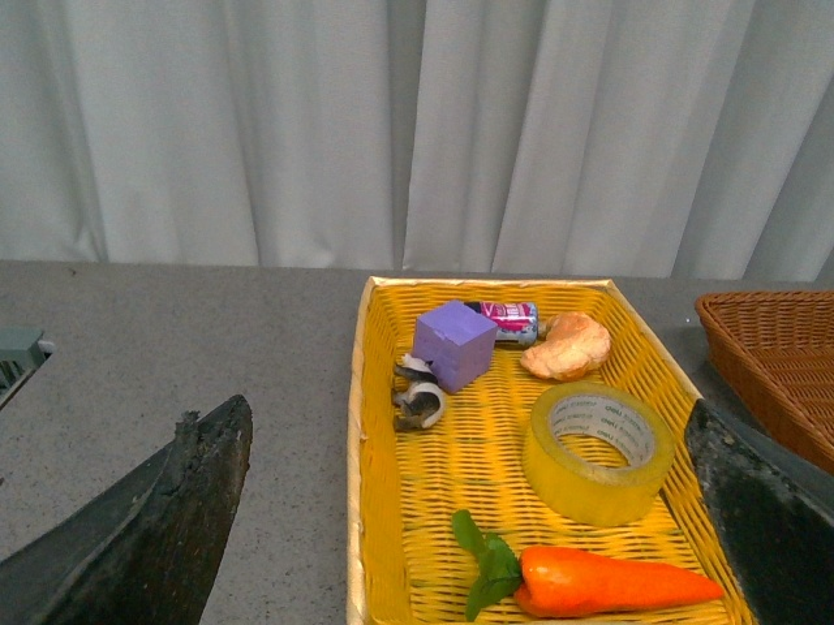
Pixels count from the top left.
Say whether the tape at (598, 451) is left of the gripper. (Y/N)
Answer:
N
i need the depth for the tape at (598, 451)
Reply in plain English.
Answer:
Close to 45.4cm.
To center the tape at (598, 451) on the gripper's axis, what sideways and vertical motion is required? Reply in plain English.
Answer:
The gripper should go 15.0cm to the right and 25.9cm down.
